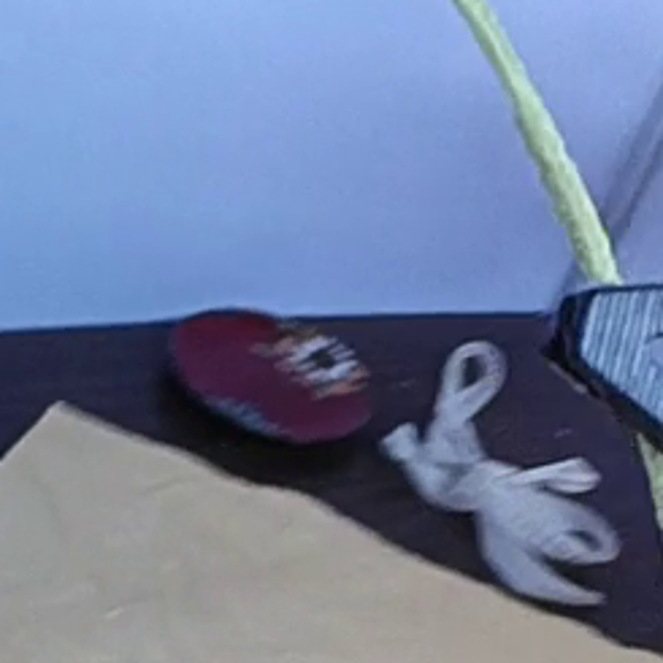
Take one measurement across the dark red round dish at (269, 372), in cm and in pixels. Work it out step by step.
Physical size ~ 15.2 cm
Opposite edges: (170, 346), (368, 408)
Size in the image = sqrt((368 - 170)**2 + (408 - 346)**2) = 207 px
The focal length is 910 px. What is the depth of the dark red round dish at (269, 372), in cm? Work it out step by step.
Depth = focal length * physical size / size in the image = 910 * 15.2 / 207 = 66.8 cm
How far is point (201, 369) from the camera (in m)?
0.649
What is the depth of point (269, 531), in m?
0.550
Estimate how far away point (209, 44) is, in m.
0.574
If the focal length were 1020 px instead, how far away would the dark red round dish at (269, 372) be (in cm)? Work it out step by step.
Depth = focal length * physical size / size in the image = 1020 * 15.2 / 207 = 74.9 cm
